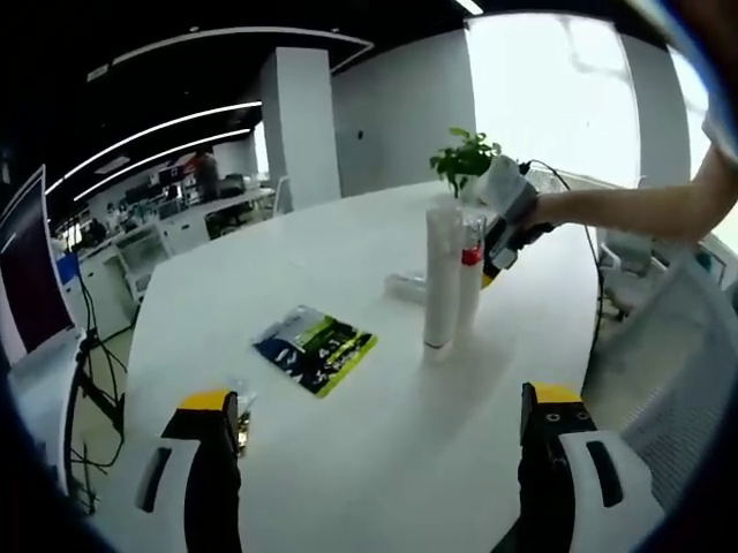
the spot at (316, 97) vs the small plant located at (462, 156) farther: spot at (316, 97)
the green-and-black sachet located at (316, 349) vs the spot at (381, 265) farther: spot at (381, 265)
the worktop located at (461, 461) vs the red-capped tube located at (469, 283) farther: red-capped tube
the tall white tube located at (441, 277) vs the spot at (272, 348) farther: spot at (272, 348)
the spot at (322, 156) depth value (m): 2.771
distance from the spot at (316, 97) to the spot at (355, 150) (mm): 1082
